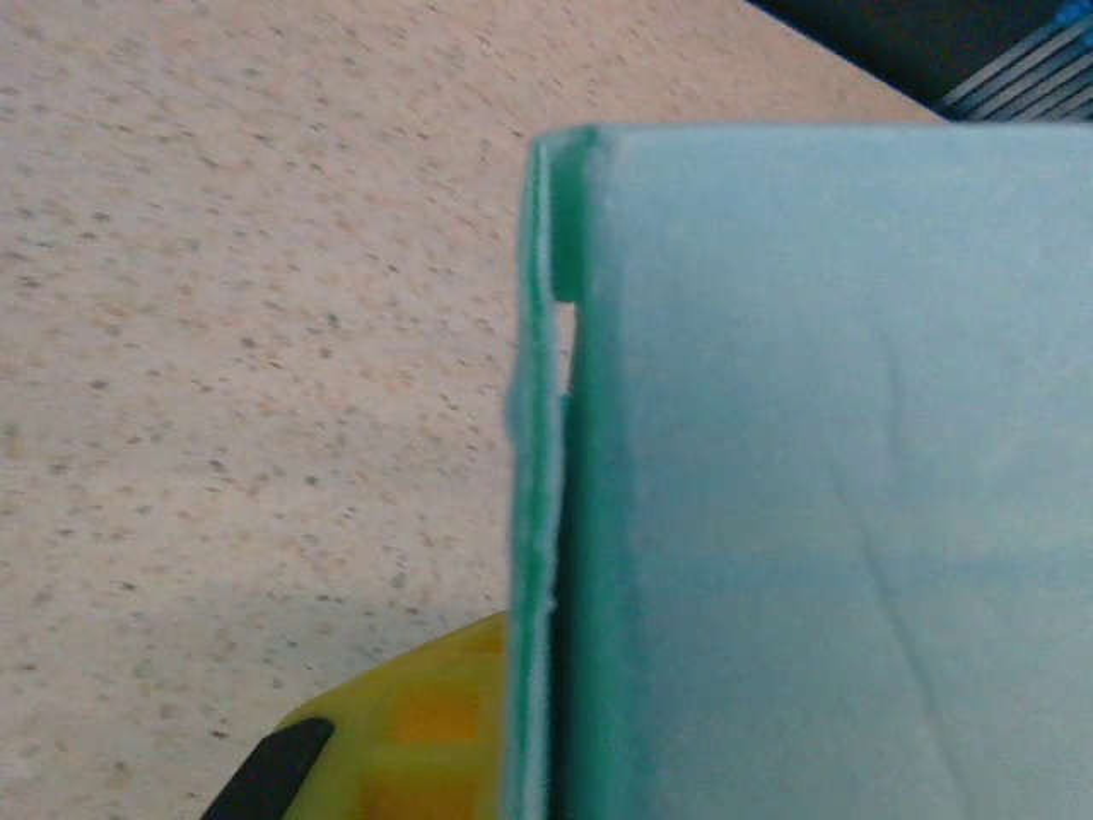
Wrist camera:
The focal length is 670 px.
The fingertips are 4 inches off the counter.
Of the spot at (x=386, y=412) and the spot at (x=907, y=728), the spot at (x=386, y=412) is lower.
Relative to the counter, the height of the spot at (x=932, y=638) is 7 inches.
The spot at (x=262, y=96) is 0 inches above the counter.
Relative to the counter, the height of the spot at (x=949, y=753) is 7 inches.
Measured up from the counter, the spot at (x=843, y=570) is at 7 inches.
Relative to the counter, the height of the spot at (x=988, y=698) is 7 inches.
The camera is 8 inches above the counter.
